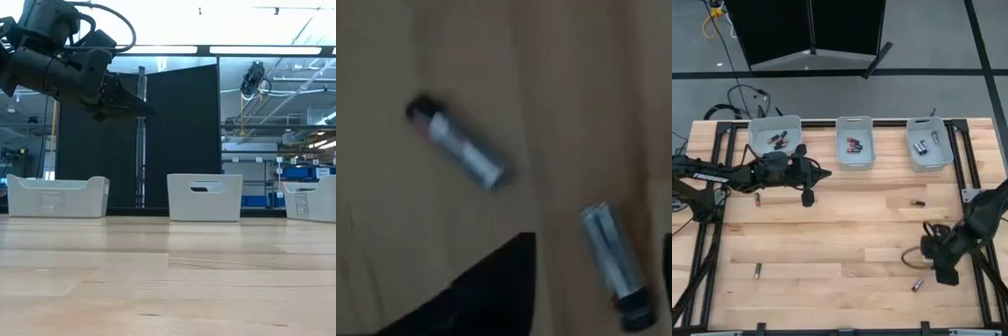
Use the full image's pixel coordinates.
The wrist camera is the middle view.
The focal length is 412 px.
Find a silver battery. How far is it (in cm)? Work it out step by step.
Pixel: (613, 265)
Opposite edges: (593, 204), (644, 328)
Apparent size = sqrt((644 - 593)**2 + (328 - 204)**2) = 134 px
Physical size ~ 4.7 cm
Distance = focal length * physical size / apparent size = 412 * 4.7 / 134 = 14.5 cm
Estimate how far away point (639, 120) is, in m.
0.145
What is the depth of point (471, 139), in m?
0.161
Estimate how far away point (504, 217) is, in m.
0.167
